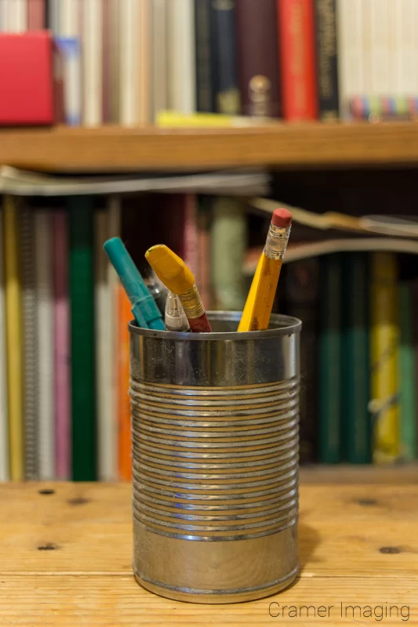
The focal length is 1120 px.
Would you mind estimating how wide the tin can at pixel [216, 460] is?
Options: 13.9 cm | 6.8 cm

6.8 cm

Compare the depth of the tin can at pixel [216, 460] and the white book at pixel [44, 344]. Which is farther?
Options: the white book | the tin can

the white book

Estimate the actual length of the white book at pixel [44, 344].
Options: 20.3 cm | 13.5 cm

20.3 cm

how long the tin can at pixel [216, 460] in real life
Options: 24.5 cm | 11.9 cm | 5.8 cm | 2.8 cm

11.9 cm

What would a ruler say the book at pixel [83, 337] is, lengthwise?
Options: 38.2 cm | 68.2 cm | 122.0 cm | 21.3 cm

21.3 cm

